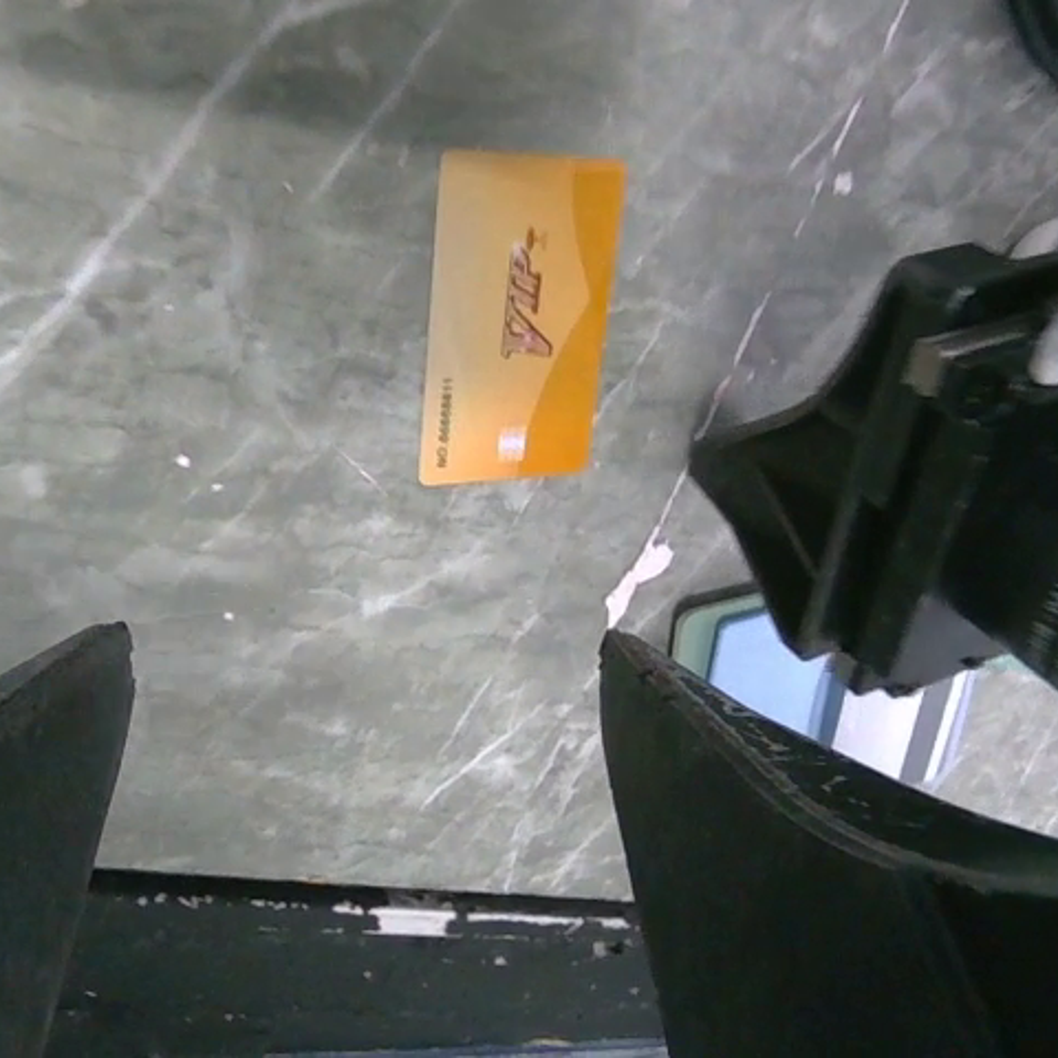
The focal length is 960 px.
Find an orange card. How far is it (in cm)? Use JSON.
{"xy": [530, 208], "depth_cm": 24.2}
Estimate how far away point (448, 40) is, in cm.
21.8
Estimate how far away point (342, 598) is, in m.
0.26
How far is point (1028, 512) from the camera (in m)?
0.17
